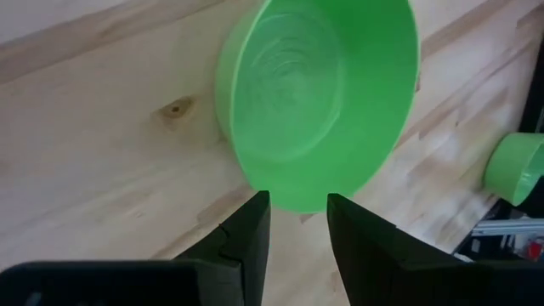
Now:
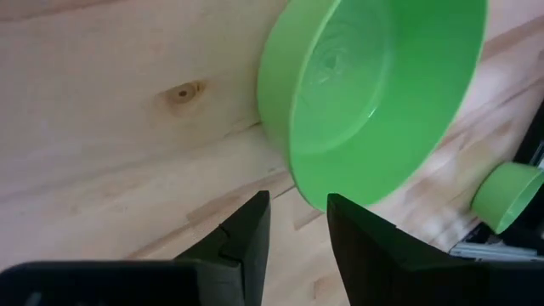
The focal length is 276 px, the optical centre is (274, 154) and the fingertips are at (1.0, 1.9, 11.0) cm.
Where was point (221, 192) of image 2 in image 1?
[222, 193]
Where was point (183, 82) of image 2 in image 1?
[173, 100]
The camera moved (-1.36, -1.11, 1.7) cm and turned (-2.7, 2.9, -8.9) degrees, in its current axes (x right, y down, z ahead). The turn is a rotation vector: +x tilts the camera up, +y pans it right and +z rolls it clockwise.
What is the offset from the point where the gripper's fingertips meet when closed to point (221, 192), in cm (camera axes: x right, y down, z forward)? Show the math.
In image 1: (222, 193)
Lens distortion: small
Corrected for the turn = (222, 193) rotated by (2.7, -2.9, 8.9) degrees = (203, 171)
Shift in y = 171 − 192 = -21 px
Pixels from centre = 171 − 154 = 17 px
Depth = (focal length × move down − pixels from centre × move ahead) ÷ shift = (276 × (-1.11) − 17 × 1.7) ÷ (-21) = (-306.36 − 28.9) ÷ (-21) = -335.26 ÷ (-21) = 16.0 cm
Right of the camera = (x − centre x) × depth ÷ focal length = (221 − 274) × 16.0 ÷ 276 = -3.1 cm
Down from the camera = (y − centre y) × depth ÷ focal length = (192 − 154) × 16.0 ÷ 276 = 2.2 cm
Offset = (right, down, depth) − fingertips = (-3.1, 2.2, 16.0) − (1.0, 1.9, 11.0) = (-4.1, 0.3, 5.0) cm
Between the fingers? no
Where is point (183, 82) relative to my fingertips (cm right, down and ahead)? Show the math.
In image 1: (173, 100)
Lens distortion: small
Corrected for the turn = (173, 100) rotated by (2.7, -2.9, 8.9) degrees = (167, 69)
Shift in x = 167 − 183 = -16 px
Pixels from centre = 167 − 274 = -107 px
Depth = (focal length × move right − pixels from centre × move ahead) ÷ shift = (276 × (-1.36) − (-107) × 1.7) ÷ (-16) = (-375.36 − (-181.9)) ÷ (-16) = -193.46 ÷ (-16) = 12.1 cm
Right of the camera = (x − centre x) × depth ÷ focal length = (183 − 274) × 12.1 ÷ 276 = -4.0 cm
Down from the camera = (y − centre y) × depth ÷ focal length = (82 − 154) × 12.1 ÷ 276 = -3.2 cm
Offset = (right, down, depth) − fingertips = (-4.0, -3.2, 12.1) − (1.0, 1.9, 11.0) = (-5.0, -5.1, 1.1) cm
Between the fingers? no
